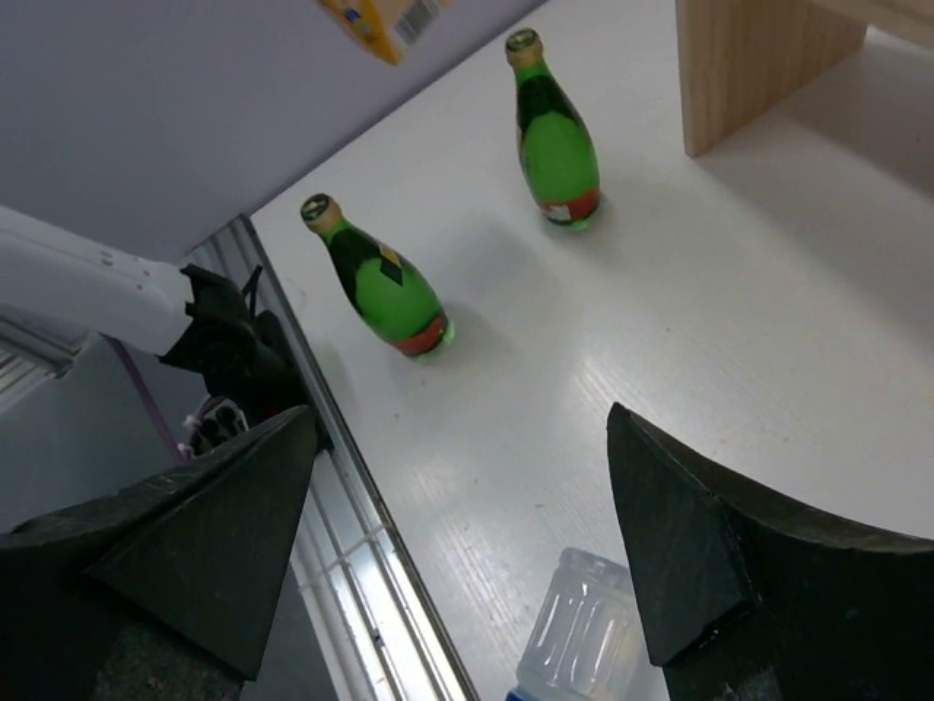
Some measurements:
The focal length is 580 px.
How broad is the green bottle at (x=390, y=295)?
About 5.2 cm, judging by the image.
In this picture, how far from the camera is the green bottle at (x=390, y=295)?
The green bottle at (x=390, y=295) sits about 48.1 cm away.
